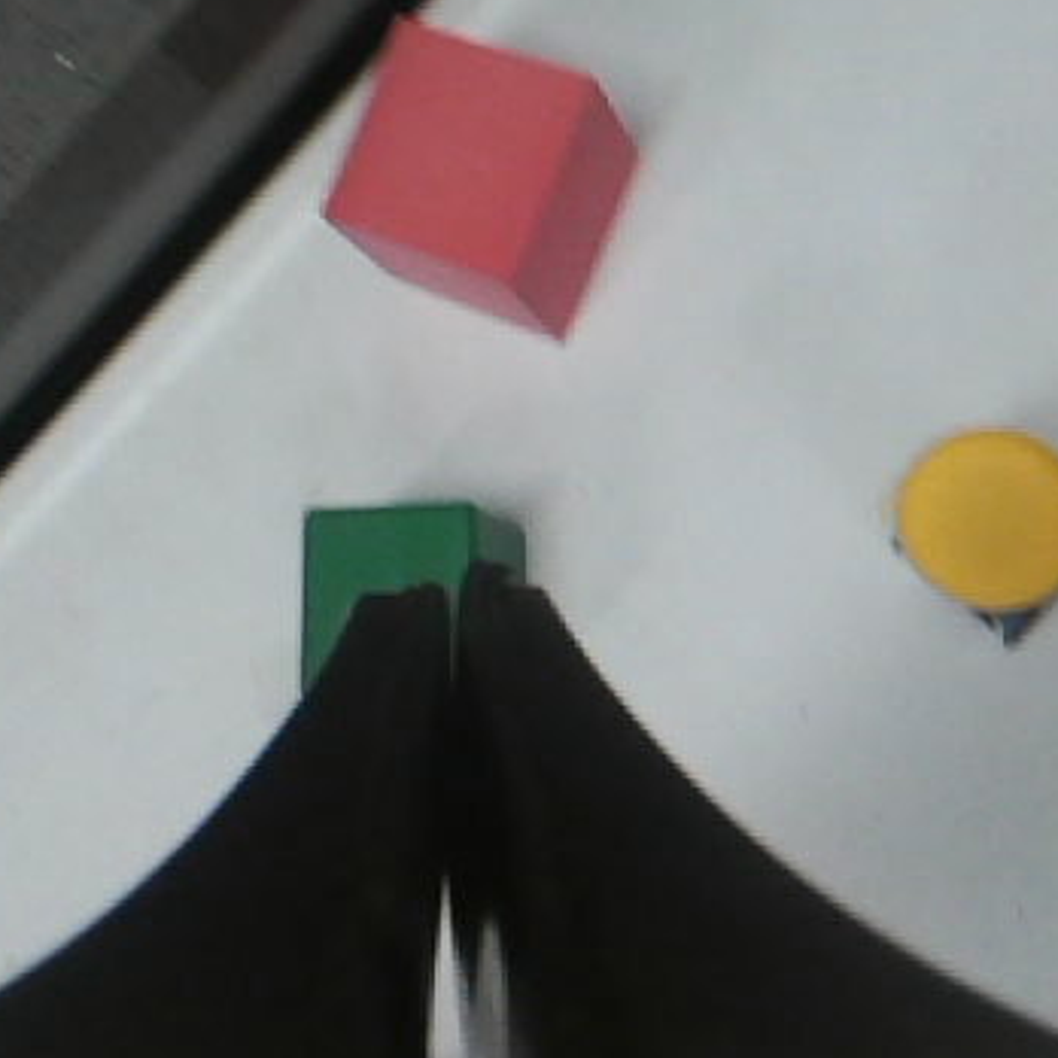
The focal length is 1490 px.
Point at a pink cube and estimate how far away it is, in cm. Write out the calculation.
Position in the image: (487, 168)
Edges: (362, 126), (609, 221)
Size in pixels = √((609 − 362)² + (221 − 126)²) = 265 px
Real size ≈ 7.5 cm
Depth = focal length × real size ÷ size in pixels = 1490 × 7.5 ÷ 265 = 42.2 cm
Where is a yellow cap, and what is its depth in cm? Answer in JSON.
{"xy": [995, 521], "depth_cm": 31.6}
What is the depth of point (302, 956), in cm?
6.8
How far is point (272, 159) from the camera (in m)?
0.48
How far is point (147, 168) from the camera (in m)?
0.43
